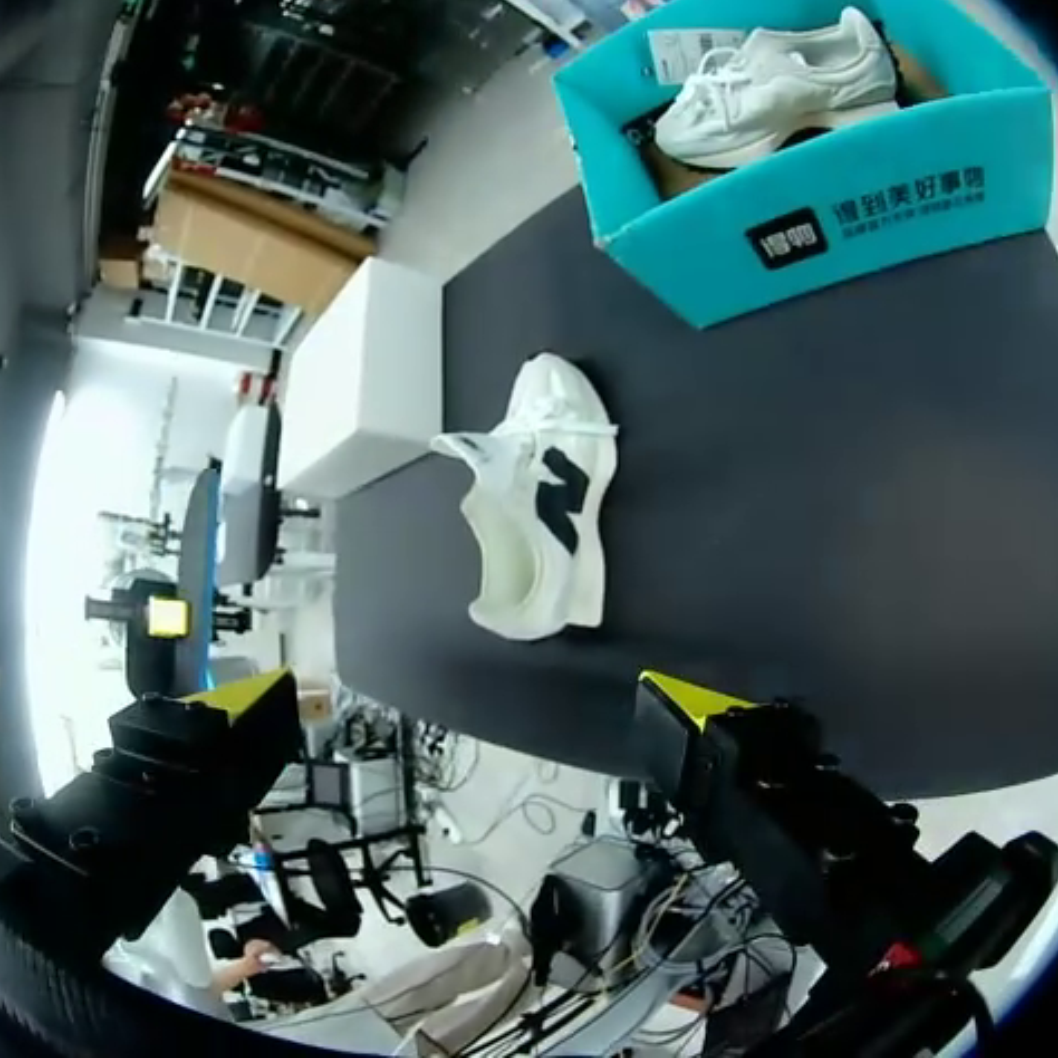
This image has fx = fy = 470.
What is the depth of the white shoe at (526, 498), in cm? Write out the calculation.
Actual size ≈ 14.2 cm
Edge pixels: (463, 512), (607, 481)
Apparent size = √((607 - 463)² + (512 - 481)²) = 147 px
Depth = focal length × actual size / apparent size = 470 × 14.2 / 147 = 45.4 cm
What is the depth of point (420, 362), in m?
0.69
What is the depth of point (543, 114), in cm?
179.9
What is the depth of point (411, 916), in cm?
141.1
